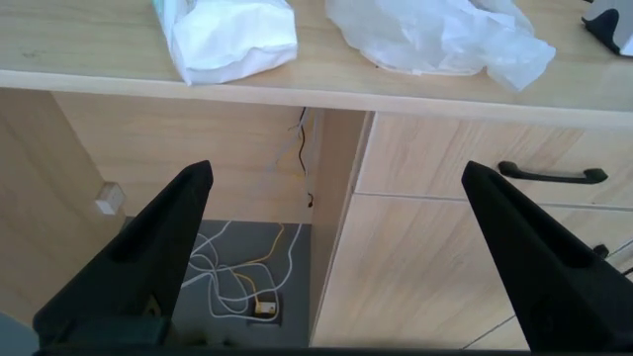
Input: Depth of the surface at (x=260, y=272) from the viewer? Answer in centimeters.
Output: 120.7
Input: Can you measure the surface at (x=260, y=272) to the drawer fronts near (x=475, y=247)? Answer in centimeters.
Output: 86.3
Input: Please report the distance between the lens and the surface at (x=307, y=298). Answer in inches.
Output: 45.5
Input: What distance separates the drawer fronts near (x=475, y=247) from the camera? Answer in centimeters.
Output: 51.4
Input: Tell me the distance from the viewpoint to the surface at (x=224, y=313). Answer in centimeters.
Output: 111.7
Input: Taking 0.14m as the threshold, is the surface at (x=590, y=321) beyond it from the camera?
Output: No.
